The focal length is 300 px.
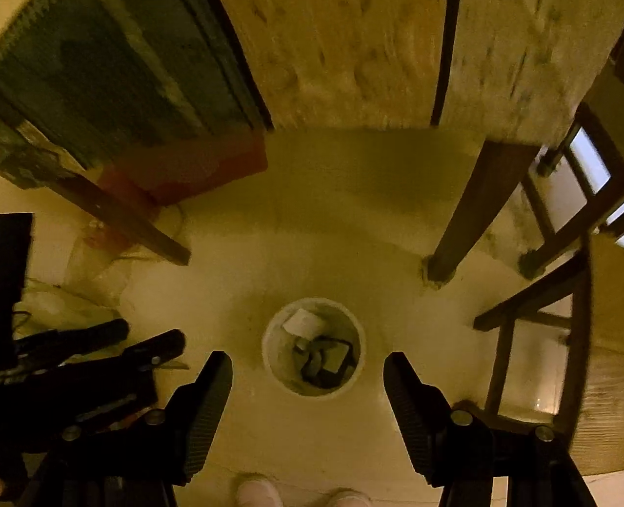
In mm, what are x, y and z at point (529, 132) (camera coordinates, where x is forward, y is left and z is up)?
(183, -177, 105)

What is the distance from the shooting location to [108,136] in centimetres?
24.0

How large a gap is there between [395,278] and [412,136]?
439mm

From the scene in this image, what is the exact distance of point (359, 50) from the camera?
158mm

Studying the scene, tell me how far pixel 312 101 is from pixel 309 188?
0.572m

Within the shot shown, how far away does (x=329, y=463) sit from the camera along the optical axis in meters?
0.529

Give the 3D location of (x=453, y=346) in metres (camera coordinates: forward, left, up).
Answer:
(0.590, -0.317, -0.199)

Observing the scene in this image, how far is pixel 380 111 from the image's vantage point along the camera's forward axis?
0.207 m

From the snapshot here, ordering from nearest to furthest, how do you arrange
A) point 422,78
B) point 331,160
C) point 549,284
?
point 422,78 < point 549,284 < point 331,160

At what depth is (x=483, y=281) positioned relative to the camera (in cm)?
62.8

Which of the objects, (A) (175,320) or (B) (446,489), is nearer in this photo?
(B) (446,489)

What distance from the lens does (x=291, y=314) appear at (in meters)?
0.534

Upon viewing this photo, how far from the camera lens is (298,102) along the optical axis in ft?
0.687

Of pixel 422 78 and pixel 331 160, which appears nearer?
pixel 422 78

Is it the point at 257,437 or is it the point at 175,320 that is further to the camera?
the point at 175,320

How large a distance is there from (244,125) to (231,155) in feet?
1.700

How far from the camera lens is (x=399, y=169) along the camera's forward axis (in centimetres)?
76.2

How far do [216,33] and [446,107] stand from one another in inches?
6.64

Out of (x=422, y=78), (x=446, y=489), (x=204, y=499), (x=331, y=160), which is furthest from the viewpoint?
(x=331, y=160)

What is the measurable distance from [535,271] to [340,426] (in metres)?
0.585

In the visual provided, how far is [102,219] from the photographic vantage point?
0.468 m

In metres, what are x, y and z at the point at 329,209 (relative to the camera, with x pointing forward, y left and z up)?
(0.746, -0.043, 0.112)

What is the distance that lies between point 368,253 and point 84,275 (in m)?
0.828
